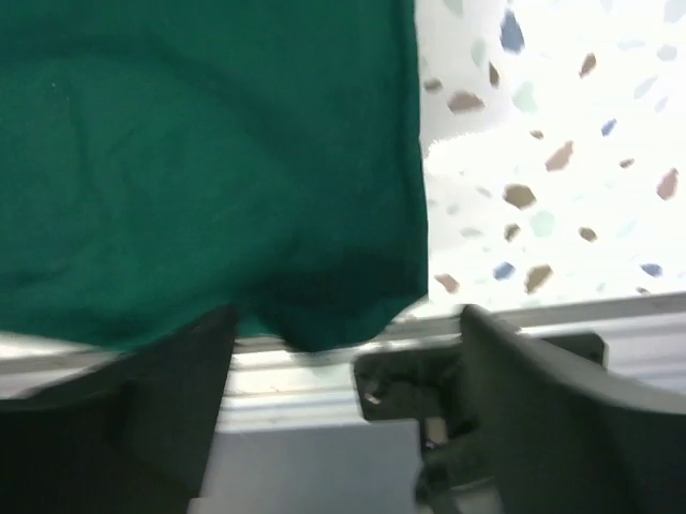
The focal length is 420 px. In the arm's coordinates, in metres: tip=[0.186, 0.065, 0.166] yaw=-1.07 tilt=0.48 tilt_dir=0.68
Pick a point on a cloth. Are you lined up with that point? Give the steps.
Cloth: at (206, 154)
Where the gripper would land: (370, 201)
Error right in the picture: about -0.110 m
Error up in the picture: about 0.032 m
Picture right, in the arm's axes = (cos(yaw), sin(yaw)) = (cos(-1.07), sin(-1.07)) = (0.480, -0.877)
Picture up, in the arm's axes = (-sin(yaw), cos(yaw)) = (0.877, 0.480)
Move = error right * picture right + error up * picture up = -0.110 * (0.480, -0.877) + 0.032 * (0.877, 0.480) = (-0.025, 0.112) m
New position = tip + move = (0.186, 0.065) + (-0.025, 0.112) = (0.161, 0.177) m
Length of the move = sqrt((-0.025)^2 + 0.112^2) = 0.115 m
Lined up (within 0.02 m)? 0.115 >= 0.02, so no
